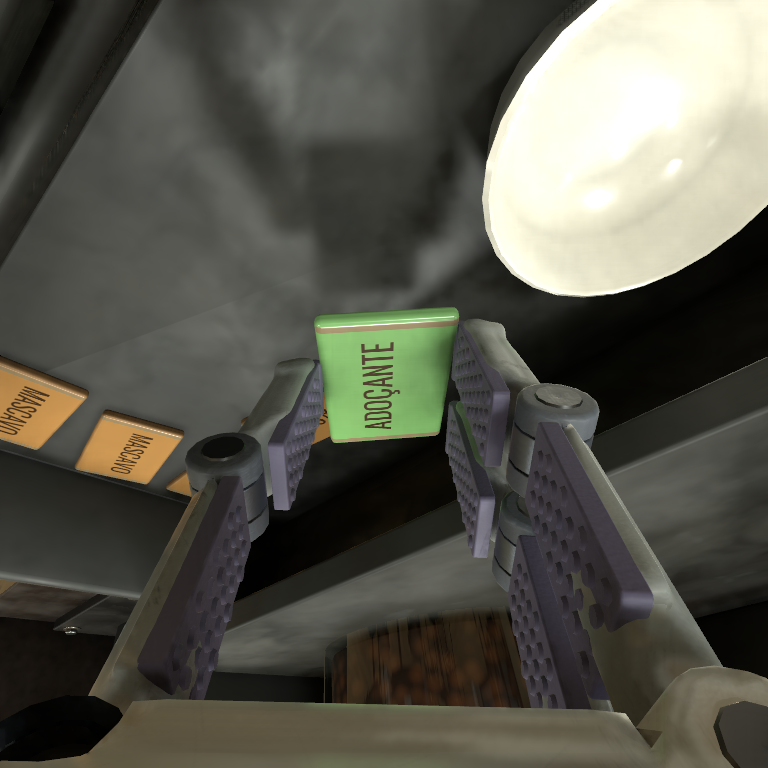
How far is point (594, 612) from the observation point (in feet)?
0.180

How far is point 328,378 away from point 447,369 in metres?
0.037

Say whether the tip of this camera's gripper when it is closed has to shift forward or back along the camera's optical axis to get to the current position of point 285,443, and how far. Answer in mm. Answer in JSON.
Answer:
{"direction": "back", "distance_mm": 29}

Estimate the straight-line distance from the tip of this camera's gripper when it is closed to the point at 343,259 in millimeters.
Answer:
79

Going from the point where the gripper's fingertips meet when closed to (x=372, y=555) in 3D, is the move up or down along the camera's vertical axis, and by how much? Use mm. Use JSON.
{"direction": "down", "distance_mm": 59}

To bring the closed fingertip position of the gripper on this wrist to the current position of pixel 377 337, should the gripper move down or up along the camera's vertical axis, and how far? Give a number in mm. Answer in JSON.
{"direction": "up", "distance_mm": 22}

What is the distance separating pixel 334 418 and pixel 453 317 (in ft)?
0.182

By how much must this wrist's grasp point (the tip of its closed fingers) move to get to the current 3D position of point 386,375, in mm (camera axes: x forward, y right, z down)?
(15, 0, -11)

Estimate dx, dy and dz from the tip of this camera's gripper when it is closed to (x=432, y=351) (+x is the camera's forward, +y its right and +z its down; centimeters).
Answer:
(0.8, 1.4, -1.8)

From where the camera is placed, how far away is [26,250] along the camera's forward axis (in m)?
0.166

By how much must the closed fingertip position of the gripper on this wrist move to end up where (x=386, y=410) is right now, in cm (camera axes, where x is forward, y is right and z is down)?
(2.9, 0.0, 0.0)

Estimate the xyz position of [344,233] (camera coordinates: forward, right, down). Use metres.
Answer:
(0.174, -0.014, -0.055)

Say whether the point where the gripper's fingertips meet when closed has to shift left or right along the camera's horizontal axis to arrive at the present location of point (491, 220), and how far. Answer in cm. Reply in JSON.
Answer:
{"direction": "right", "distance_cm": 3.0}

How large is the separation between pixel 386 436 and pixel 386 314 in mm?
57

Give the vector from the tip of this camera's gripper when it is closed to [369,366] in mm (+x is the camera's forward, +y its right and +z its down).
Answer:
(11, -5, -14)

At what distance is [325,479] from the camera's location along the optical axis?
31.2 cm

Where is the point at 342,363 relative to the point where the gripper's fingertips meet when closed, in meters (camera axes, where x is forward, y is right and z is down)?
(0.009, -0.013, -0.015)

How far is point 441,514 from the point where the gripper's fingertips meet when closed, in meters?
0.062

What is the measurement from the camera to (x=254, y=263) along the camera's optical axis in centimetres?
18.0

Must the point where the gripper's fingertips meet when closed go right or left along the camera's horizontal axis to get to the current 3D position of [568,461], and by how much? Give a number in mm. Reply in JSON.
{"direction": "right", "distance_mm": 28}
